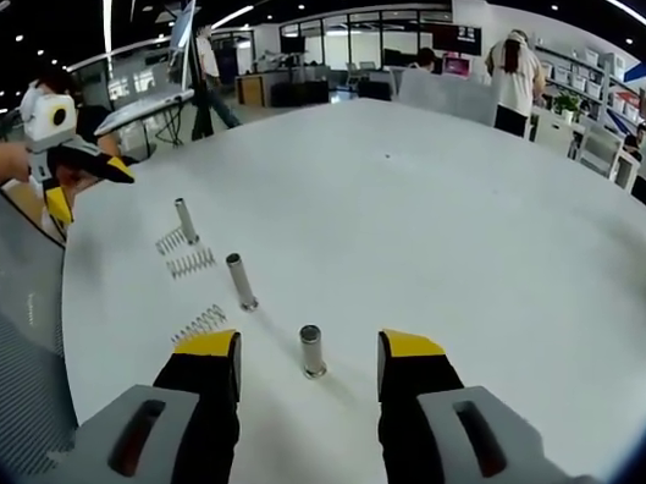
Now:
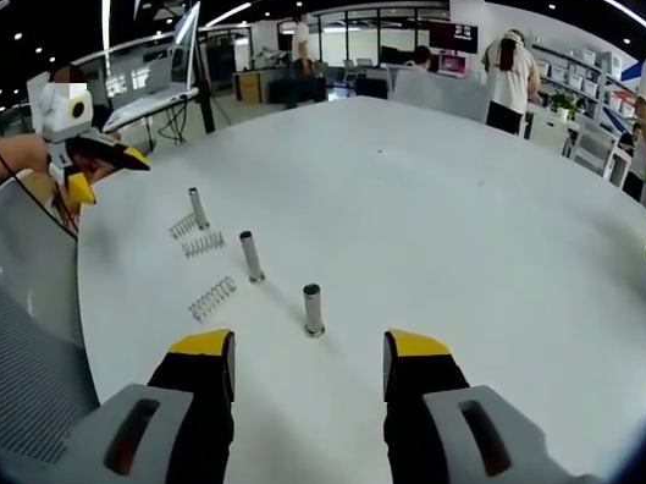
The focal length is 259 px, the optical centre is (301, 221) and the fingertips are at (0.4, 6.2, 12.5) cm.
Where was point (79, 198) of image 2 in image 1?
[58, 215]
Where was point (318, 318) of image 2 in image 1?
[318, 359]
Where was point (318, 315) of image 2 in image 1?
[318, 357]
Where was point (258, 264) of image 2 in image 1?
[249, 290]
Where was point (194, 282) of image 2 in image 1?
[180, 307]
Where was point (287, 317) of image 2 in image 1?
[282, 351]
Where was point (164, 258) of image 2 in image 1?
[150, 276]
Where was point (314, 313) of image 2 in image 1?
[314, 355]
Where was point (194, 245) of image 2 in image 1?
[182, 263]
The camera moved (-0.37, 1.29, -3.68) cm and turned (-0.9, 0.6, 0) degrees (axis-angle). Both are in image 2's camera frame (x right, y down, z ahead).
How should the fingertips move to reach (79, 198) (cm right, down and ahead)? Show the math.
Same point in image 1: (58, 215)
Lens distortion: too large to triangulate
Depth ≈ 18.9 cm
Right of the camera ≈ -22.3 cm
Down from the camera ≈ -2.3 cm
From the fingertips = (right, down, depth) - fingertips = (-22.3, -2.3, 18.9) - (0.4, 6.2, 12.5) = (-22.7, -8.5, 6.4) cm
If I closed now, would that point be between the fingertips? no
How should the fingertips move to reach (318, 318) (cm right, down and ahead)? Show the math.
Same point in image 1: (318, 359)
Lens distortion: too large to triangulate
Depth ≈ 18.8 cm
Right of the camera ≈ 1.2 cm
Down from the camera ≈ 7.4 cm
From the fingertips = (right, down, depth) - fingertips = (1.2, 7.4, 18.8) - (0.4, 6.2, 12.5) = (0.8, 1.2, 6.3) cm
If I closed now, would that point be between the fingertips? no
